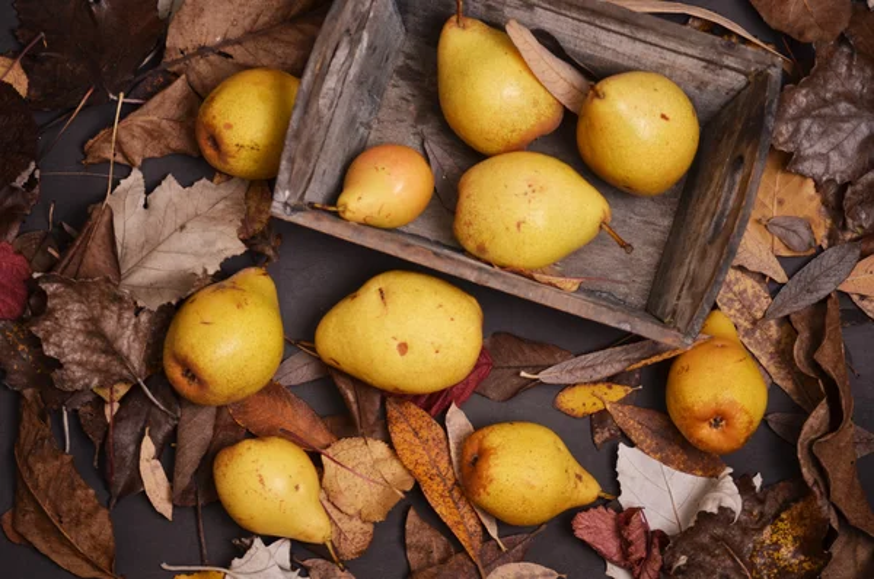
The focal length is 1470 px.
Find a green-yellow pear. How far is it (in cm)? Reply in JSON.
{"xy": [526, 210], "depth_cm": 83.6}
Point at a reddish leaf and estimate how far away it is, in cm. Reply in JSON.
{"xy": [458, 390], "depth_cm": 90.8}
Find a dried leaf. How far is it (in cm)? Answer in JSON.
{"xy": [433, 470], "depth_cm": 90.1}
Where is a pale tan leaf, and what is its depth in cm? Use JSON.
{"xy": [455, 451], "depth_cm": 90.4}
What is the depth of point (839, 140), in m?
0.902
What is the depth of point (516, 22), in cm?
84.5
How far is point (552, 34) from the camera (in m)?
0.870
